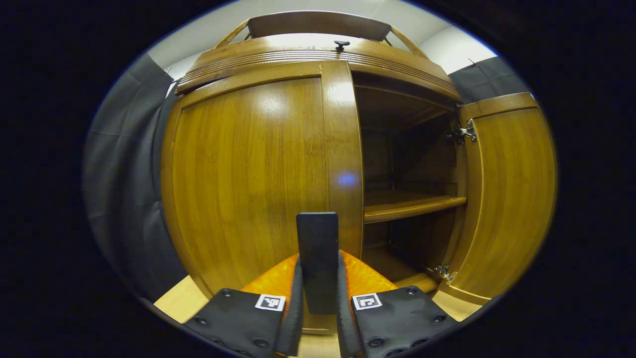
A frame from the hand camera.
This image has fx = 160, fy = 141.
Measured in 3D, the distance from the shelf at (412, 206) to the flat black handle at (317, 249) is 0.194 m.
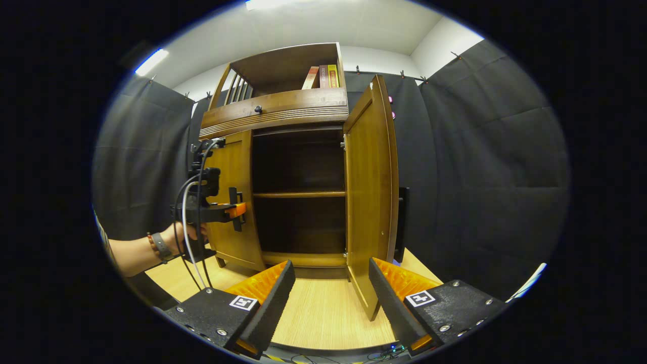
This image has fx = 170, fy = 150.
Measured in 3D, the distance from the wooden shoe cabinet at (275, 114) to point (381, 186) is 0.446 m.
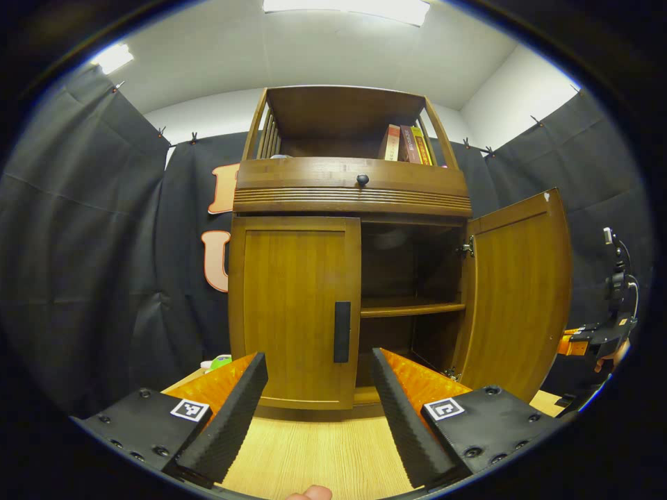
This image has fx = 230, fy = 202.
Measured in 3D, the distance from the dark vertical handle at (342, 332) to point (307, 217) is 0.287 m.
